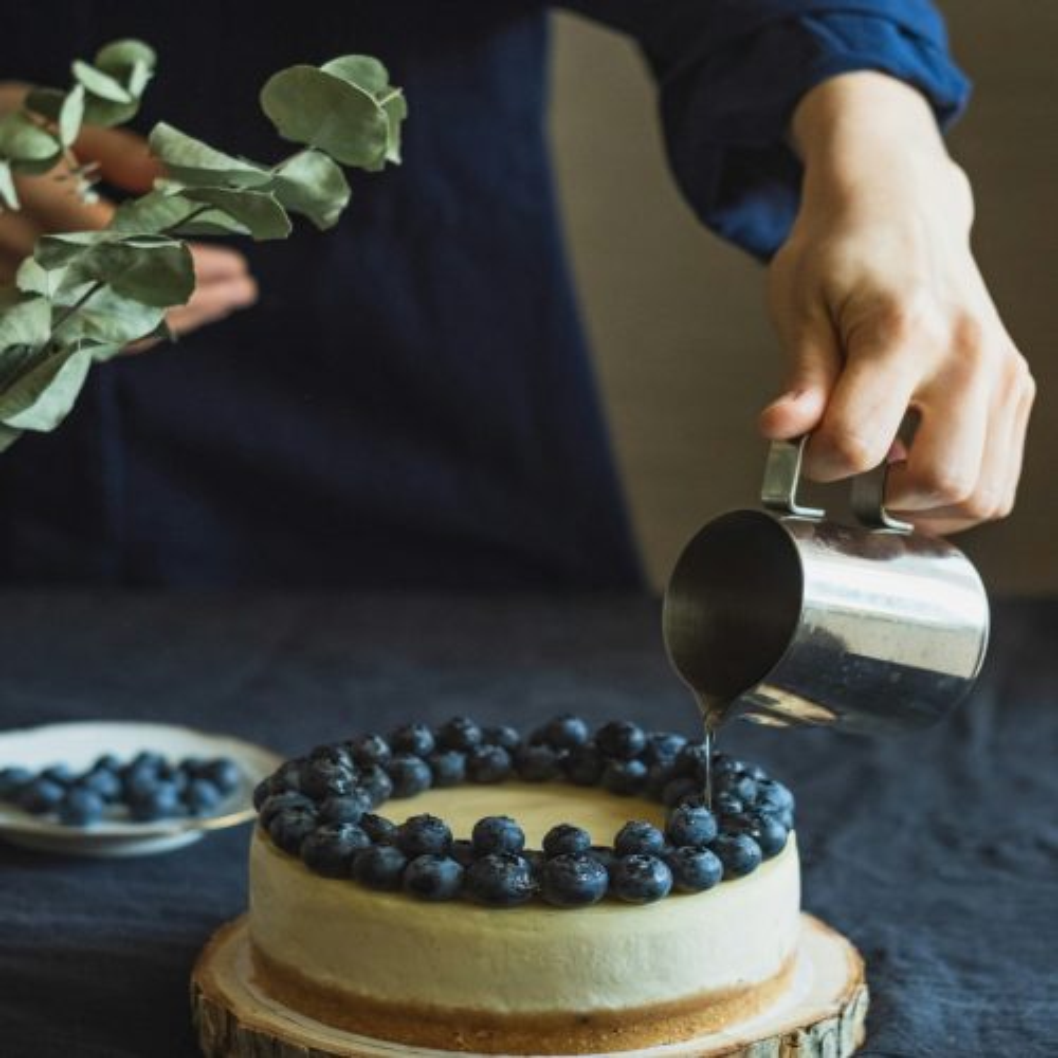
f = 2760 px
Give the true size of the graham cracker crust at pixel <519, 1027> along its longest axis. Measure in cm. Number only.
13.8
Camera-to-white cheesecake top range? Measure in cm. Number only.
73.7
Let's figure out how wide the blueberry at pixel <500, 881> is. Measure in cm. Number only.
1.9
